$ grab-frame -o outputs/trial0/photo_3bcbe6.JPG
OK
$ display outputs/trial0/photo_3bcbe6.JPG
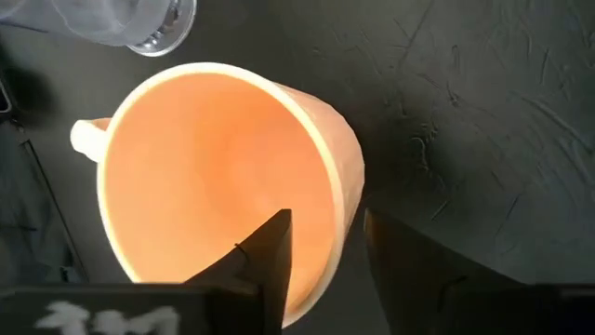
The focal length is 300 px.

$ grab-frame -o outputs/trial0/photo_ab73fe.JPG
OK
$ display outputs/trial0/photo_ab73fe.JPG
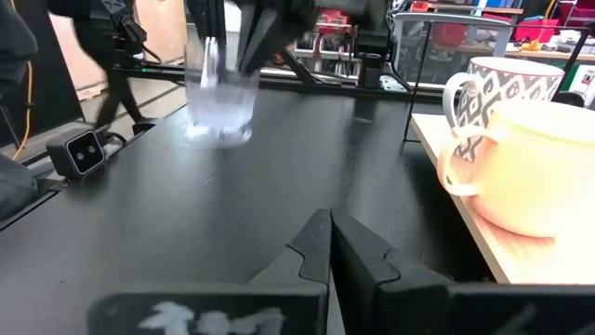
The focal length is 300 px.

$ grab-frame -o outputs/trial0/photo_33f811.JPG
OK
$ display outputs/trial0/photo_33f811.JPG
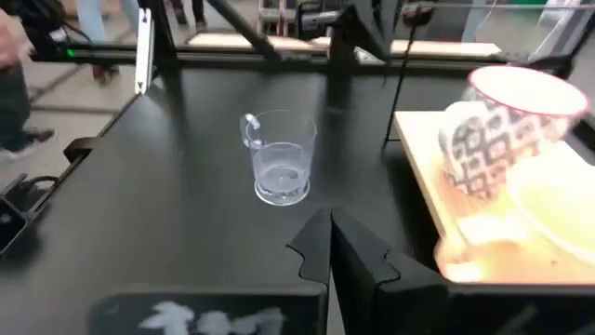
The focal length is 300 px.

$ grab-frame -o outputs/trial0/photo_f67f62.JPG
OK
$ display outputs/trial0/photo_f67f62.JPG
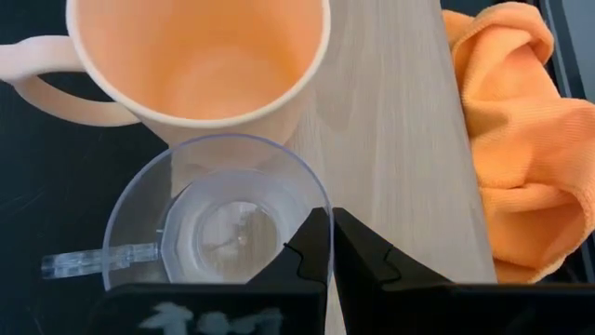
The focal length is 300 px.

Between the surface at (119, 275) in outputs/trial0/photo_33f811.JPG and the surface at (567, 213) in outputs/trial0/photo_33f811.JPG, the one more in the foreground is the surface at (567, 213) in outputs/trial0/photo_33f811.JPG.
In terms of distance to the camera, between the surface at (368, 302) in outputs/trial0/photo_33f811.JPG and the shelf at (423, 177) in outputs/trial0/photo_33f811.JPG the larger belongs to the shelf at (423, 177) in outputs/trial0/photo_33f811.JPG.
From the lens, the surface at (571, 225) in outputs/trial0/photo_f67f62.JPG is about 8 inches away.
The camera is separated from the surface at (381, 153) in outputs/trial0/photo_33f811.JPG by 17 inches.
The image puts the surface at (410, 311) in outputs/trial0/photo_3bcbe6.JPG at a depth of 3 inches.
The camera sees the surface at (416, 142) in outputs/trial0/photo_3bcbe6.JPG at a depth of 6 inches.
